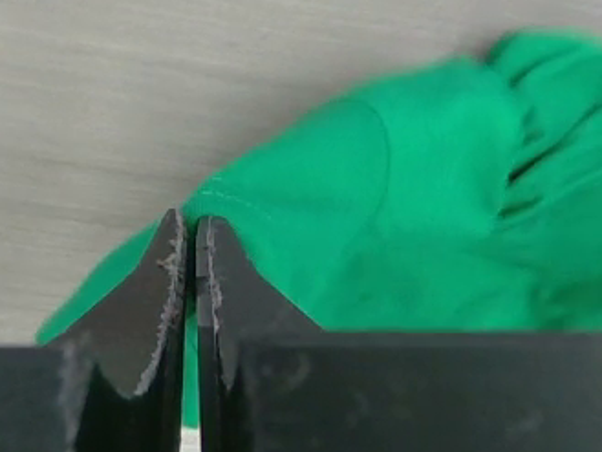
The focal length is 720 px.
**Checking: how far is pixel (529,70) from my camera right now, in centimetres? Format: JSON**
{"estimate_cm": 44.7}

**Checking: how far is pixel (423,204) from pixel (452,149), in centimetres? Format: JSON**
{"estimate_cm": 3.5}

**Which one is farther, camera-wise: pixel (452,149) or pixel (262,280)? Format: JSON**
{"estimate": "pixel (452,149)"}

**Pixel (423,204) — depth, in centimetres? Format: JSON**
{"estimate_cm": 42.2}

**Looking at this photo, what's the depth of pixel (575,189), in centimetres? Format: JSON**
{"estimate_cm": 45.5}

**distance from camera to pixel (537,163), in centimetres? Format: JSON**
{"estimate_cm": 44.8}

**What depth would a depth sensor at the camera report for pixel (138,339), in centimetres? Format: JSON**
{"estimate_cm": 8.5}

